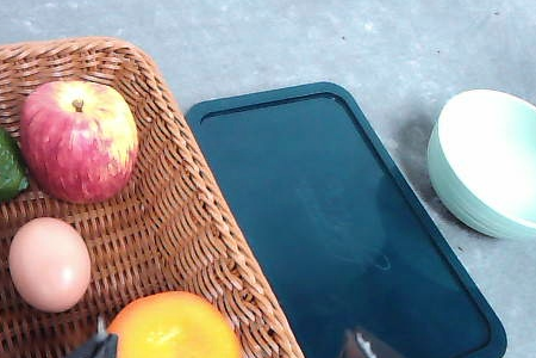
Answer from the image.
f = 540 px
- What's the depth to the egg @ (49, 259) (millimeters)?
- The egg @ (49, 259) sits about 301 mm away.
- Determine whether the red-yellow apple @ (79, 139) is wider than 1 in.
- yes
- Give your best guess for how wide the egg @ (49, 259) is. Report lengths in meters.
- Around 0.04 m across.
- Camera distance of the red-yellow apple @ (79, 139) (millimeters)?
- Maybe 315 mm.
